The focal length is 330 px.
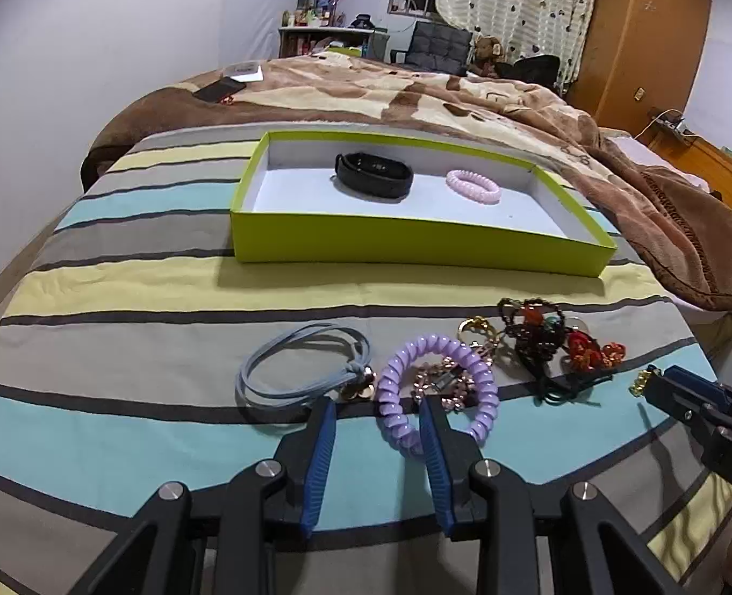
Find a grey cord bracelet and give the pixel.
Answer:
(300, 367)

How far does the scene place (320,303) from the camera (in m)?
0.17

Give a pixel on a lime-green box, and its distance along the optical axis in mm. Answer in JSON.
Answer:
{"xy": [418, 244], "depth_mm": 187}

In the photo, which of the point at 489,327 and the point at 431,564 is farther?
the point at 489,327

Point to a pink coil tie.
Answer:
[473,186]

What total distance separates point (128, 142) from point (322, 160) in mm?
588

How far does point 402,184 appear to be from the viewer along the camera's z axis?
0.24 meters

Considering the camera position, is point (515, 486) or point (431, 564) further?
point (431, 564)

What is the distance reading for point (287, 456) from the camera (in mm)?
80

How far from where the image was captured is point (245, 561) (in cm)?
4.4

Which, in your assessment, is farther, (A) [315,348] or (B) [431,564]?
(A) [315,348]

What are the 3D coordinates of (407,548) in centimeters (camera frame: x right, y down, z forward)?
(1.4, 8.8, 9.1)

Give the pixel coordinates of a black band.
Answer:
[374,175]

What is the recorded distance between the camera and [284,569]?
0.08 metres

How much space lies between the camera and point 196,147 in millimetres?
306

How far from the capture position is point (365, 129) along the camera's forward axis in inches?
14.59

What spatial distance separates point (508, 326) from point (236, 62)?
2.32m

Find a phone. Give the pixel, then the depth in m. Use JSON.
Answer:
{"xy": [218, 91], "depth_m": 0.665}

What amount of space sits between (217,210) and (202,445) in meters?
0.17

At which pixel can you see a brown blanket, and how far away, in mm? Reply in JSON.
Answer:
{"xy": [542, 112], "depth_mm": 973}

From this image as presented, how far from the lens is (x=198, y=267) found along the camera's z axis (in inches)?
6.95

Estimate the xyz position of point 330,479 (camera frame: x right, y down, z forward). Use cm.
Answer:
(-1.4, 6.7, 10.8)

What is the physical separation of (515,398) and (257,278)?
148mm
